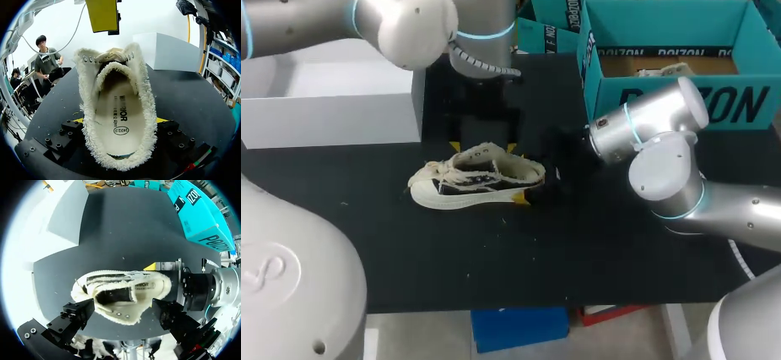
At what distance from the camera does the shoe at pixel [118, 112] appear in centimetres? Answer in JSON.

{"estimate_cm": 9.8}

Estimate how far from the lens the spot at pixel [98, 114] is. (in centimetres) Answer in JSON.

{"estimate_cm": 9.5}

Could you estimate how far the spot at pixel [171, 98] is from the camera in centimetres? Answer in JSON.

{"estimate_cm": 14.9}

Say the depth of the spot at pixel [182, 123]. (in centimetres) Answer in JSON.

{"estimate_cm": 9.6}

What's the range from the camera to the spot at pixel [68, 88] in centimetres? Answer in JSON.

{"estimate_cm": 19.5}

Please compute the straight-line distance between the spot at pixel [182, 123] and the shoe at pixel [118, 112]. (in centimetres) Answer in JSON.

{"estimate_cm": 11.0}

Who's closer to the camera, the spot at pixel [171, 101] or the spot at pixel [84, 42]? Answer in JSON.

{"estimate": "spot at pixel [171, 101]"}

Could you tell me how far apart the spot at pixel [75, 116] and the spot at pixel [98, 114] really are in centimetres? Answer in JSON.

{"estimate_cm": 6.2}

